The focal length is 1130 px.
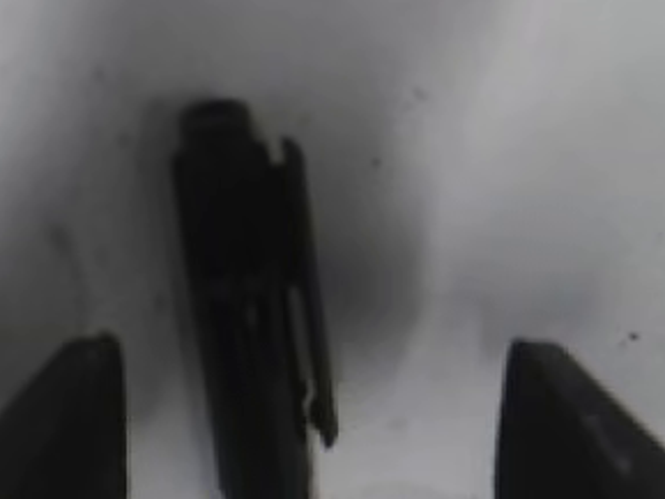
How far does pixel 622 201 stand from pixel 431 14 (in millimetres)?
39

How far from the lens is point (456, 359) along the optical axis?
0.157 m

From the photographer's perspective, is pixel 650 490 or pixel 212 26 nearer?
pixel 650 490

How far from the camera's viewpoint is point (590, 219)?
153 mm

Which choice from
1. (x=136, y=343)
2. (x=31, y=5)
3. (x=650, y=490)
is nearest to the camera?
(x=650, y=490)

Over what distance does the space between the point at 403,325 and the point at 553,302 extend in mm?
21

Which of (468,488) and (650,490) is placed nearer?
(650,490)

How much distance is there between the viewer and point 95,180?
0.131 meters

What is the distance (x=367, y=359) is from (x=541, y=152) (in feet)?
0.117

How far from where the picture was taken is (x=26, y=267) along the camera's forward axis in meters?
0.134

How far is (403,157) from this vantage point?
0.463 ft

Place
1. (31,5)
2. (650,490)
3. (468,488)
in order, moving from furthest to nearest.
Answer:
(468,488)
(31,5)
(650,490)

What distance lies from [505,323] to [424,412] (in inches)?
0.66

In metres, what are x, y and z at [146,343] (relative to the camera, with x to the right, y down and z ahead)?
(-0.023, 0.012, 0.143)

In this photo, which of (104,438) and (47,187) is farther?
(47,187)

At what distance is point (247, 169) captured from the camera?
130 mm

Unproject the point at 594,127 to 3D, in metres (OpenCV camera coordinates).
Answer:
(0.034, -0.016, 0.146)

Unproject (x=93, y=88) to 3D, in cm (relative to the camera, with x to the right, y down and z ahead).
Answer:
(-2.7, -1.8, 12.6)

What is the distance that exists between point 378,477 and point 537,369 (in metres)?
0.057

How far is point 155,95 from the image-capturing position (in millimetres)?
129

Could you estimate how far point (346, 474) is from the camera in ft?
0.528

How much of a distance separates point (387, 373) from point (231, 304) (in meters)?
0.029

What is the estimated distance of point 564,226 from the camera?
0.152 m
